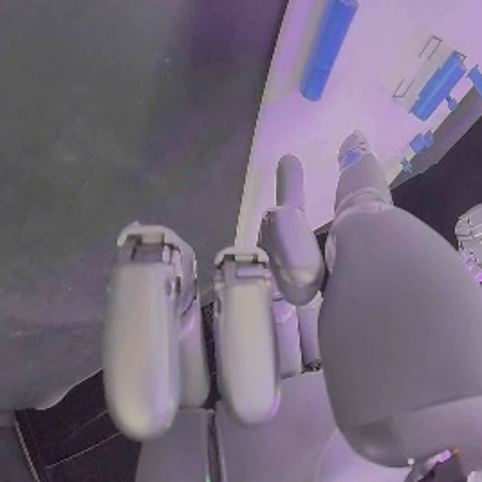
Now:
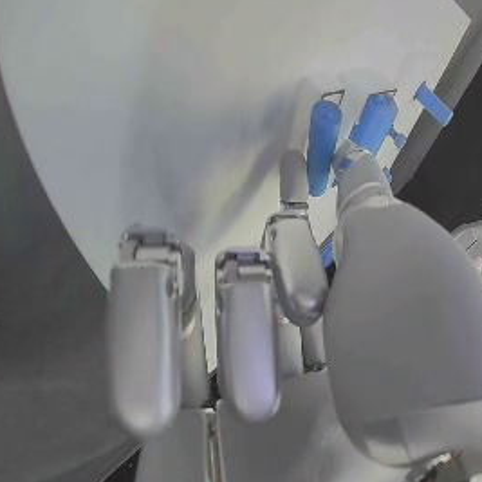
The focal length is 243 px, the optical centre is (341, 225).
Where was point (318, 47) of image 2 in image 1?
[435, 5]
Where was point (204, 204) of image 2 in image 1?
[346, 72]
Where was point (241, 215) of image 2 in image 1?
[353, 98]
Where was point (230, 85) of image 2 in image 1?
[395, 1]
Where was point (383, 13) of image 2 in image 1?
[470, 0]
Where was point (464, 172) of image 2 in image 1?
out of view
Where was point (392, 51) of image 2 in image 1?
[466, 28]
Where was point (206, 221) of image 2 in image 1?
[339, 86]
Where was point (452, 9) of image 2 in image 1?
out of view
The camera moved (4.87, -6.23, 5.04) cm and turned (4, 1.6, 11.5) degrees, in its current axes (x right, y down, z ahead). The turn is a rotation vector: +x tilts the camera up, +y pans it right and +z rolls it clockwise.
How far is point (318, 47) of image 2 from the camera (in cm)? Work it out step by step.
In image 1: (435, 5)
Lens distortion: too large to triangulate
Depth by eye ≈ 10.1 cm
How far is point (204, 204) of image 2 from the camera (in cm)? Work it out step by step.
In image 1: (346, 72)
Lens distortion: too large to triangulate
Depth by eye ≈ 10.5 cm
